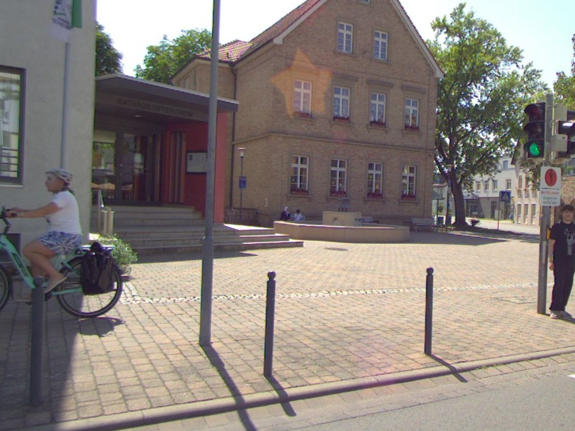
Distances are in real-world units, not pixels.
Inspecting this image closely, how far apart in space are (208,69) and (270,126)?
2412cm

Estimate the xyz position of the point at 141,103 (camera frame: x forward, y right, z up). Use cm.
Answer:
(1608, -411, 310)

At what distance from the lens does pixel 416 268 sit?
1221 centimetres

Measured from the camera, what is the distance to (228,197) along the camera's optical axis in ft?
118

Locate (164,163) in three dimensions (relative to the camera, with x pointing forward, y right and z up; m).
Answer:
(19.25, -4.15, 1.72)

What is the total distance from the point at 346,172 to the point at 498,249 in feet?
46.7

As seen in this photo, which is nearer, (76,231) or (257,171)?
(76,231)

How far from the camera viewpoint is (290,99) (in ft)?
121

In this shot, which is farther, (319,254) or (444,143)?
(444,143)

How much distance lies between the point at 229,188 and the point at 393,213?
10.8 metres

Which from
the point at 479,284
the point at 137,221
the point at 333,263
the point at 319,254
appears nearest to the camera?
the point at 479,284

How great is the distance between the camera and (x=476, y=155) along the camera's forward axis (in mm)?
39234

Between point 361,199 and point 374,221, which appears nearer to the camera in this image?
point 374,221

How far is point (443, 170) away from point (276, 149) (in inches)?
659

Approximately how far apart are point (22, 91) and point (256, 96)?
2231cm

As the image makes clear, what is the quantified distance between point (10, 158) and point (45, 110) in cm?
106

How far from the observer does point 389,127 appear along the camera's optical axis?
32.6 metres

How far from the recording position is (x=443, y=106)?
39002mm

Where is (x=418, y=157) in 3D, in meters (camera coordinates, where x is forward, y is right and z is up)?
(33.62, 8.39, 3.56)

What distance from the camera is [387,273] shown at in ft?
37.0

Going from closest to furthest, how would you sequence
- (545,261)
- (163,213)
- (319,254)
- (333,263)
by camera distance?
(545,261) < (333,263) < (319,254) < (163,213)

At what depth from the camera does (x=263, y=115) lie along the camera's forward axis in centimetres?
3068

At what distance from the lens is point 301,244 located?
16.3m
